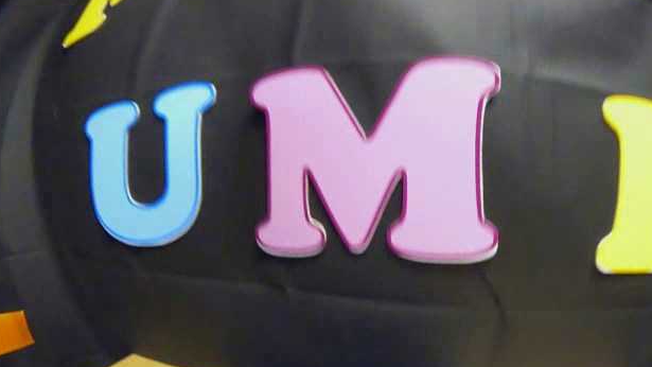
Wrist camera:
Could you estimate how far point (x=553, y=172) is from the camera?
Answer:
Around 14.9 inches
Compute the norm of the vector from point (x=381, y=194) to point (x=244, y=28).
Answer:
Around 15.4 inches
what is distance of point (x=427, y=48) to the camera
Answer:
Around 16.8 inches
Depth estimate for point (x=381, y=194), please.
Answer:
Around 17.3 inches
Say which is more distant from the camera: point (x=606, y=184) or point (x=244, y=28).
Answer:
Point (x=244, y=28)
